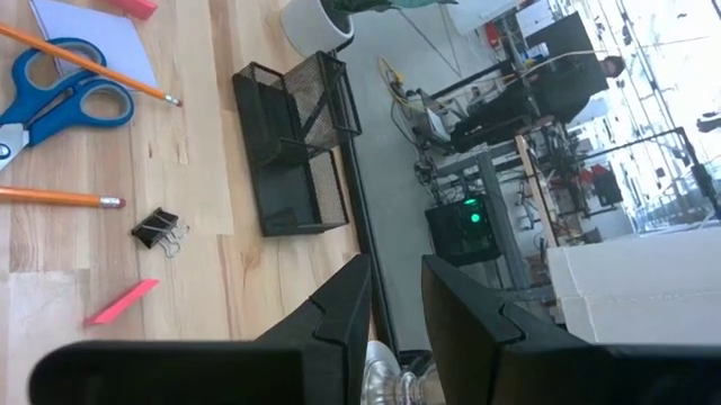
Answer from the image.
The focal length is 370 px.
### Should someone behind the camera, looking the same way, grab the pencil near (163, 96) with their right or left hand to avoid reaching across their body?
left

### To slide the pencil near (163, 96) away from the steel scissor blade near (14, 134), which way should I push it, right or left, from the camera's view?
right

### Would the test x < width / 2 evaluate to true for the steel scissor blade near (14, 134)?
yes

